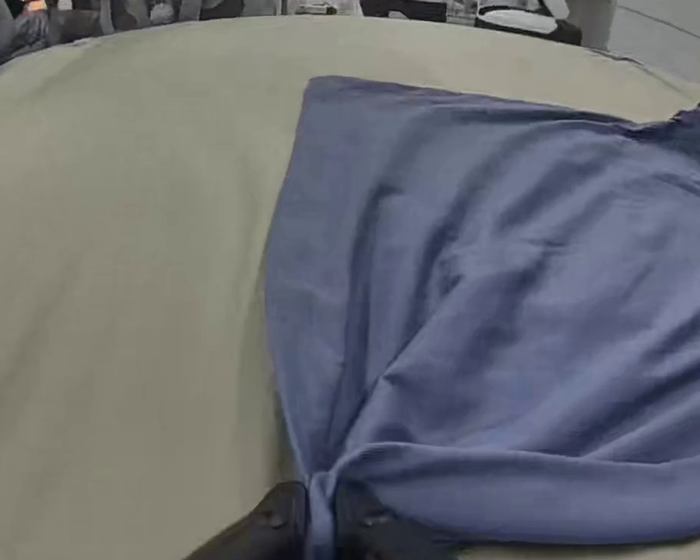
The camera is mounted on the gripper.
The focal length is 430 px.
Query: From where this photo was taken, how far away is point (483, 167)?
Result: 297 millimetres.
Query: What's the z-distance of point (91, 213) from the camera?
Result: 267 millimetres.
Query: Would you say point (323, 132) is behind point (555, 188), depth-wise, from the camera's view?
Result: Yes.
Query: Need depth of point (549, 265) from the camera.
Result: 233 millimetres.
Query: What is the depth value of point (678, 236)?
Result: 264 millimetres.
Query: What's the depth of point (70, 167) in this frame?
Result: 321 millimetres.
